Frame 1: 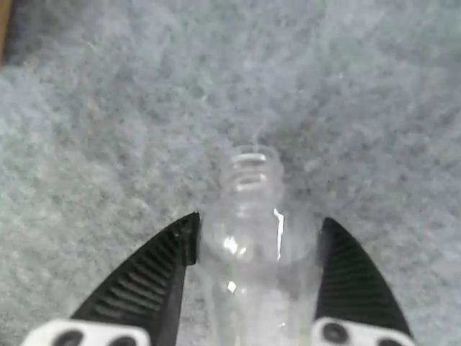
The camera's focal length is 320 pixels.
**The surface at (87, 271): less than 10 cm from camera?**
no

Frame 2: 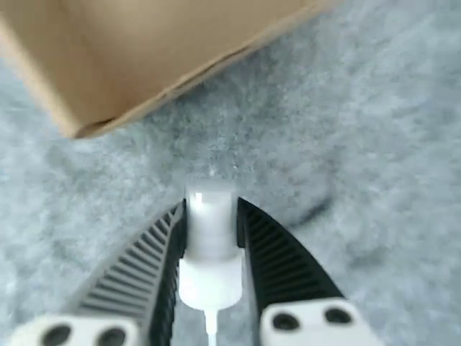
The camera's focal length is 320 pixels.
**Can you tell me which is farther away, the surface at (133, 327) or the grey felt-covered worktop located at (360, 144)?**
the grey felt-covered worktop located at (360, 144)

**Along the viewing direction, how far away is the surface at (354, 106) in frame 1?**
approx. 10.8 cm

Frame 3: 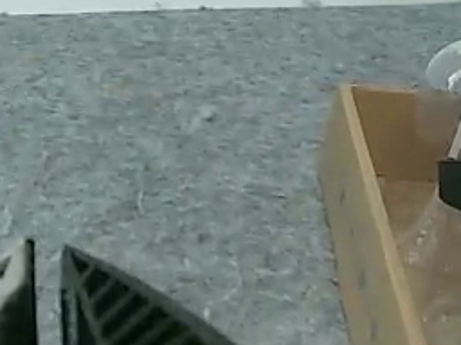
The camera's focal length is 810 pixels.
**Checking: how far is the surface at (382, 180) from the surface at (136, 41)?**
approx. 14.0 cm

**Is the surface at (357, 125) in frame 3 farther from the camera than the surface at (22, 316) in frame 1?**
yes

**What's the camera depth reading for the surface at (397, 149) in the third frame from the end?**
approx. 11.3 cm

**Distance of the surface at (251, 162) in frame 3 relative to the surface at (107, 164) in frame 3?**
approx. 6.1 cm

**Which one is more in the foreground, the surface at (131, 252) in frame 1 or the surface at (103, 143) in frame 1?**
the surface at (103, 143) in frame 1

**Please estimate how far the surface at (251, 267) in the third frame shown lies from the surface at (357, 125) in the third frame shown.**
approx. 6.9 cm

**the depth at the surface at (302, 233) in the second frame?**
approx. 15.9 cm

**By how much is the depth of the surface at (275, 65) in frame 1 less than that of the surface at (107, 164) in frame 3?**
23.1 cm

